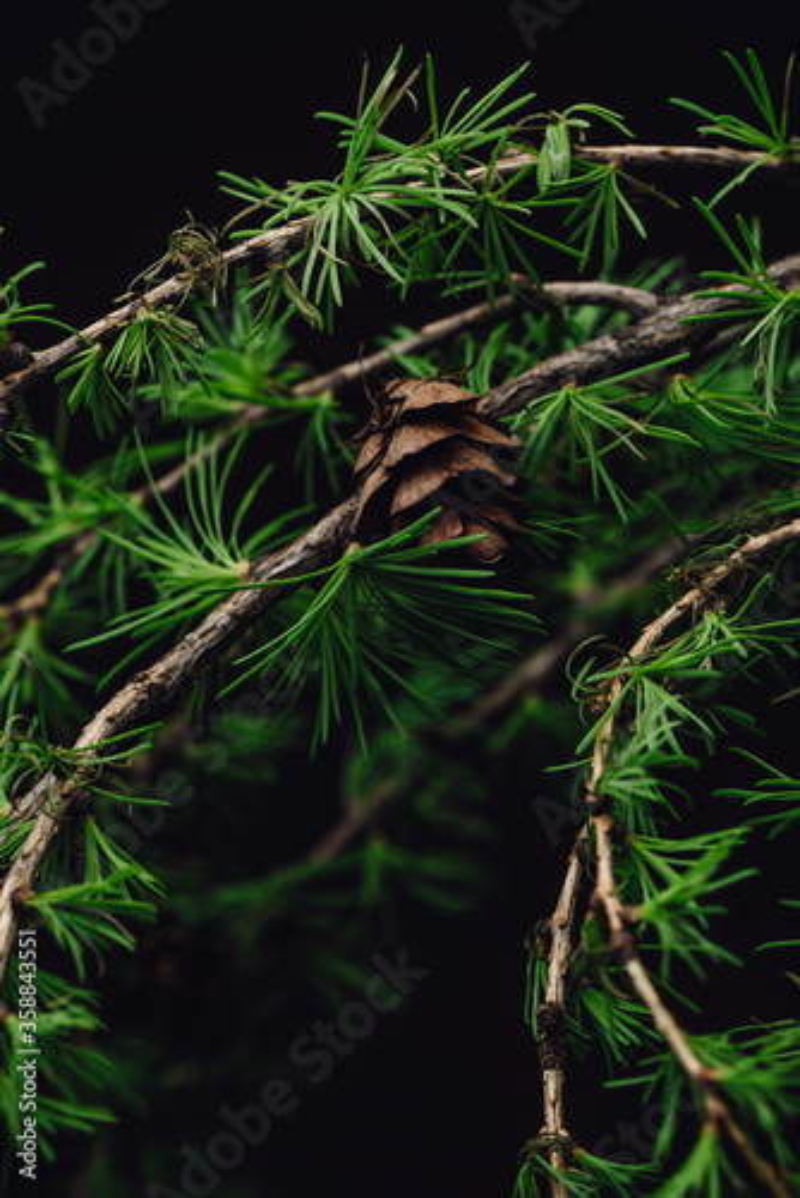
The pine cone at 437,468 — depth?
Approx. 21.6 cm
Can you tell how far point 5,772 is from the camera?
Approx. 21.7 cm
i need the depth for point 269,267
Approx. 21.5 cm
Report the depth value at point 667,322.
Approx. 23.3 cm
